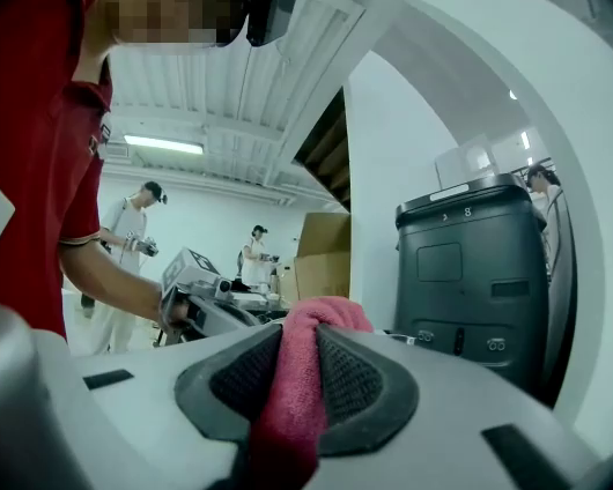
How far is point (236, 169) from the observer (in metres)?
3.086

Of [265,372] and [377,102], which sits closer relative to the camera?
[265,372]

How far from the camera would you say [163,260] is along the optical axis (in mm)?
2750

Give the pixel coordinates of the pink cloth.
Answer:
(295,407)

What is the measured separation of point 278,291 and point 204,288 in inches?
44.13

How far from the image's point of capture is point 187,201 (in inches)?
121.81

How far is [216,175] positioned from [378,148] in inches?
132.65

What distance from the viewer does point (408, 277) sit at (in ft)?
1.983

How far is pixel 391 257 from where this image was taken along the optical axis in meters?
0.913

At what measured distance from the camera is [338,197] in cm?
273.7

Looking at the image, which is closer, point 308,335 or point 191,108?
point 308,335

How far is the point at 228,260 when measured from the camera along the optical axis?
3.264 meters

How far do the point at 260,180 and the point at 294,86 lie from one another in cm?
221.5

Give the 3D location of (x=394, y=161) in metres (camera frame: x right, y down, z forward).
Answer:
(0.632, -0.589, 1.095)

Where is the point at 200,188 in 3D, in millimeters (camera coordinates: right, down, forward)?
(-2213, -1169, 3202)

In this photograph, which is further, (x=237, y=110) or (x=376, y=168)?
(x=237, y=110)

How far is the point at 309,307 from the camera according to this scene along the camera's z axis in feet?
0.355

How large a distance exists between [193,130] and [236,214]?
1.829 meters
